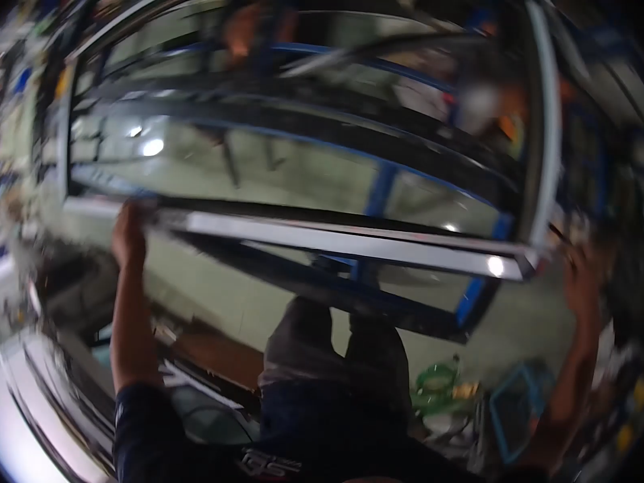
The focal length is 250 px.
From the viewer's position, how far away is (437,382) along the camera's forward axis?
4.597ft

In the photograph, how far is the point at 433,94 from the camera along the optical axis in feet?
2.80

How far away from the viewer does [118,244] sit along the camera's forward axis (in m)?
0.40

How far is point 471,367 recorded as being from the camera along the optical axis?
1.34 m

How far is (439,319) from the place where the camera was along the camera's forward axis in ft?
1.56

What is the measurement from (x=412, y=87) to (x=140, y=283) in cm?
121.0

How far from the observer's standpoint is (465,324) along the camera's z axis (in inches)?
18.29

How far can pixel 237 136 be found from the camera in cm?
113.8

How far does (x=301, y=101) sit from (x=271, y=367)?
609mm

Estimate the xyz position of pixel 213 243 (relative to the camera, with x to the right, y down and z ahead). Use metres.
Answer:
(-0.261, 0.005, 0.559)

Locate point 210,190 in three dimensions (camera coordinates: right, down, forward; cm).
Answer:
(-58.9, -27.3, 120.5)

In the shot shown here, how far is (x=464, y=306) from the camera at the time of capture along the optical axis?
0.47 m

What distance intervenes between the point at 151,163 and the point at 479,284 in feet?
7.80

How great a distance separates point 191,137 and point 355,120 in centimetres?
122.4

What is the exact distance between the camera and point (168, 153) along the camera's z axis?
150.0cm

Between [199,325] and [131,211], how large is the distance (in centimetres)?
153.2

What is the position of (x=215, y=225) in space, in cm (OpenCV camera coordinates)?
(-19.0, -2.9, 41.6)
